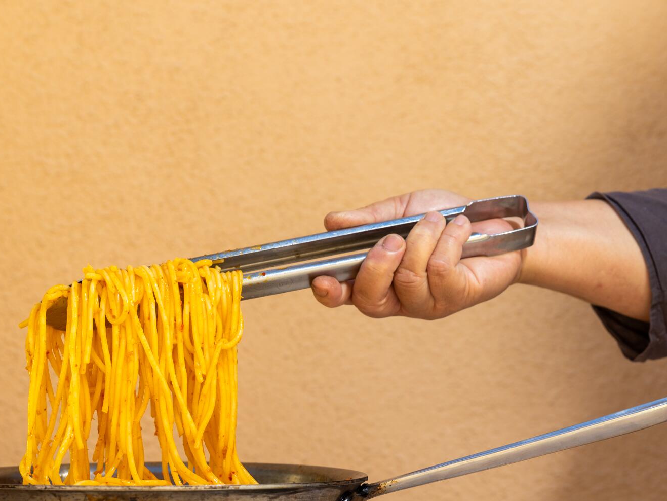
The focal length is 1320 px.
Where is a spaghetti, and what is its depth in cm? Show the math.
Pixel: (134, 377)
Endpoints: (47, 482), (223, 273)
Size in pixels = √((223 - 47)² + (482 - 273)²) = 273 px
Physical size ≈ 17.6 cm
Distance = focal length · physical size / size in pixels = 1320 · 17.6 / 273 = 85.1 cm
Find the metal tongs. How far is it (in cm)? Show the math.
Pixel: (347, 252)
Endpoints: (47, 313), (533, 215)
Size in pixels = √((533 - 47)² + (313 - 215)²) = 496 px
Physical size ≈ 33.0 cm
Distance = focal length · physical size / size in pixels = 1320 · 33.0 / 496 = 87.8 cm
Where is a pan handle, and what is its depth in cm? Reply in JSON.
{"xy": [525, 449], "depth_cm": 78.1}
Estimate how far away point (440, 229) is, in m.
0.89
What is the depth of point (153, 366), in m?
0.83
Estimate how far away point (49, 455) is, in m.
0.84
